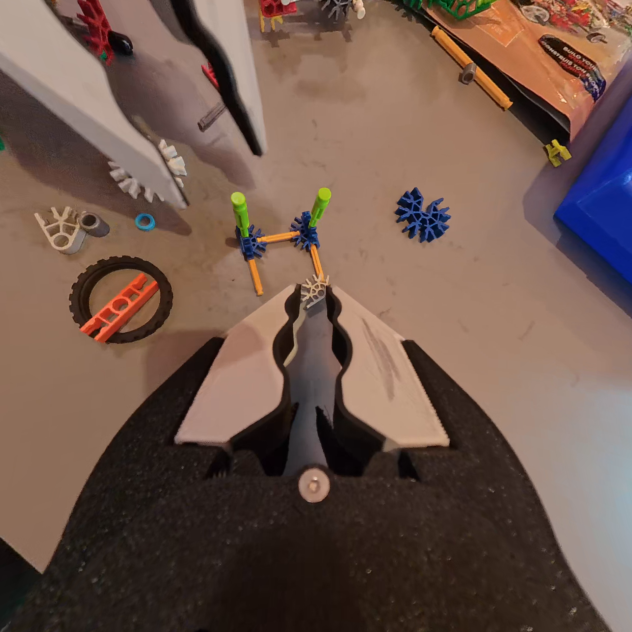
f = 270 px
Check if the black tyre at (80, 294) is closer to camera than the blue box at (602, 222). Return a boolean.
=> true
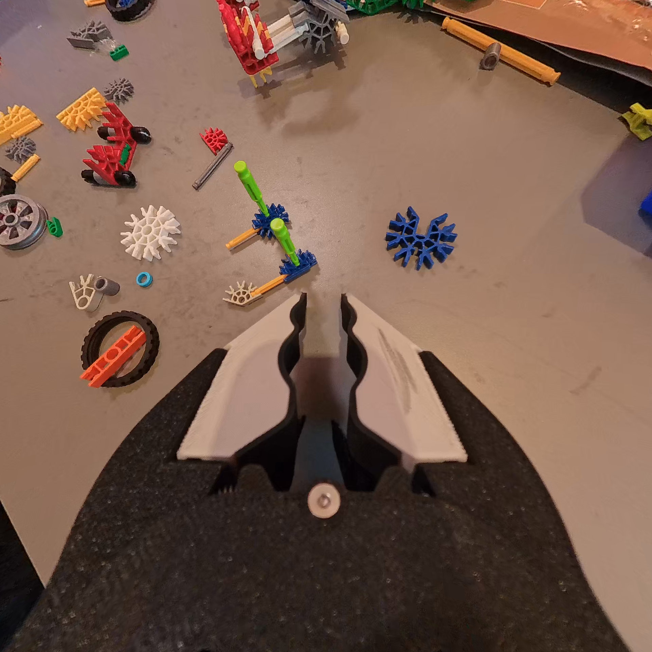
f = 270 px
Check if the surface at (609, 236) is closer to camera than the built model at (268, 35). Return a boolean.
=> true
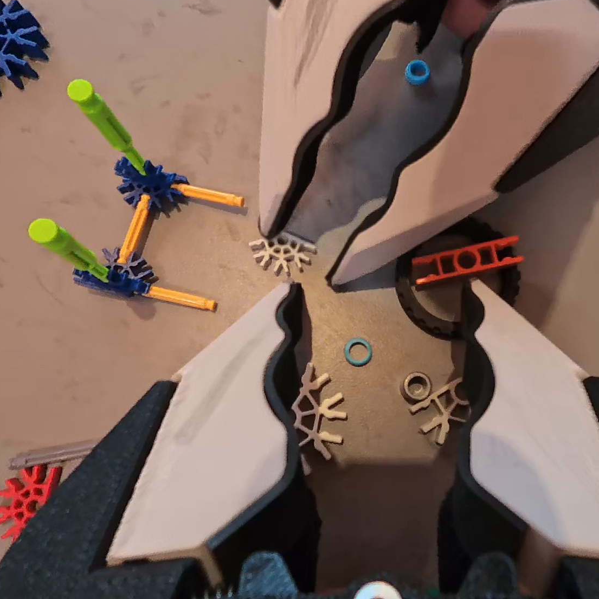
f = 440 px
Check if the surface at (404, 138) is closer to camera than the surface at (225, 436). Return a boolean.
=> false
